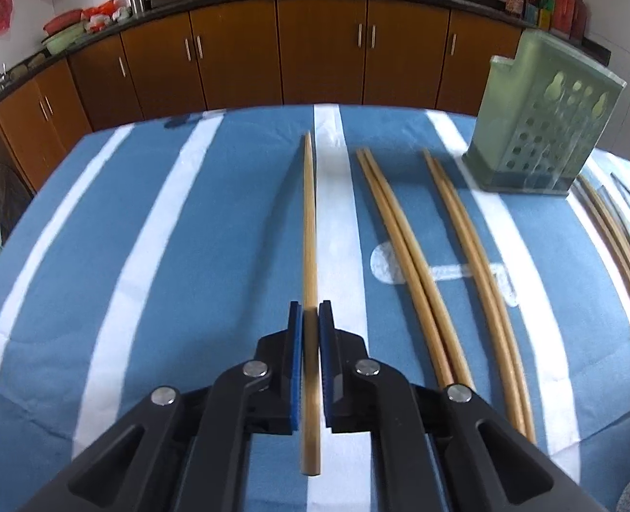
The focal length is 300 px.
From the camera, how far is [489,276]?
0.162m

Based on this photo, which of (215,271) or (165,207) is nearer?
(215,271)

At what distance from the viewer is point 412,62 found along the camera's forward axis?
3.478ft

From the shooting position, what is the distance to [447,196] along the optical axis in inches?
8.12

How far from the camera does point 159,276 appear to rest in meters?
0.169

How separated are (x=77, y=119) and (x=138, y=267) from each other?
63.98 inches

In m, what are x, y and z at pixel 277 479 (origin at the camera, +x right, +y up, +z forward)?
(-0.016, -0.100, 0.103)

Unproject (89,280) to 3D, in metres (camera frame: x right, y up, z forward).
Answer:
(-0.159, -0.020, 0.164)

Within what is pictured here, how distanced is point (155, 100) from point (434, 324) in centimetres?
153.3

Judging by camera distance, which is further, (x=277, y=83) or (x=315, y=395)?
(x=277, y=83)

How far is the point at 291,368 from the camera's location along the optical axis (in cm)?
7.7

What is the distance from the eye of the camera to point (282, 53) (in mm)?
1039

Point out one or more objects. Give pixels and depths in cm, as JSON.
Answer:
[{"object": "holder", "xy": [548, 126], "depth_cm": 16.0}]

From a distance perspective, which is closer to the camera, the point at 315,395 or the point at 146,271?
the point at 315,395

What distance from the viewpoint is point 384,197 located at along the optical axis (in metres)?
0.206

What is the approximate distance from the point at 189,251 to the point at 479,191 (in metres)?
0.229

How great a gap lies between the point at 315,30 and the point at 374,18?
255 millimetres

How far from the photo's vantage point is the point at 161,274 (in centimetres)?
17.0
